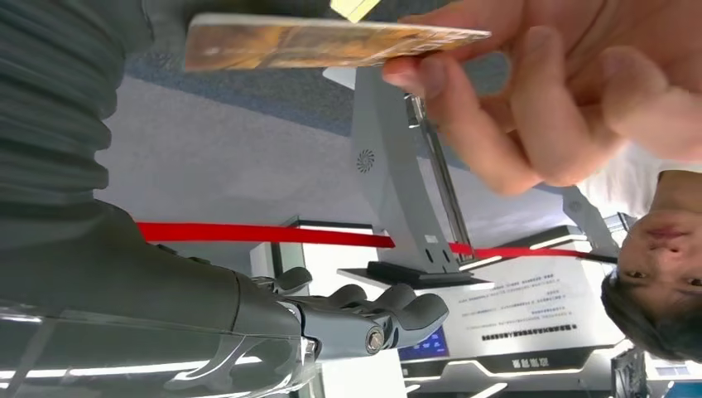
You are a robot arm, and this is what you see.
Operator: Looking at this photo, what's the depth of the surface at (x=612, y=250)?
Robot: Roughly 274 cm
